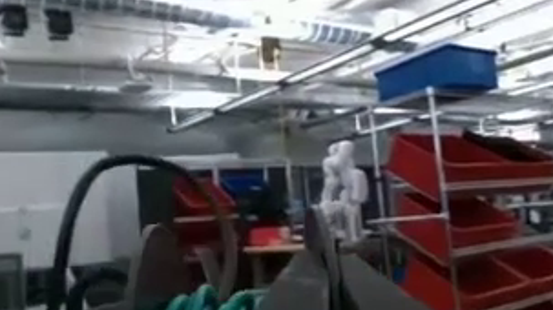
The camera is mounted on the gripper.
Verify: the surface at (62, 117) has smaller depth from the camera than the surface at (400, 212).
no

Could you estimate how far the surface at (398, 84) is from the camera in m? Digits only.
3.12

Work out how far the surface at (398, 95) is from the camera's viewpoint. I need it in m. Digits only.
3.12

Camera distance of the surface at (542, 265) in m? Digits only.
3.31

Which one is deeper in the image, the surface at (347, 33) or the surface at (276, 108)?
surface at (276, 108)

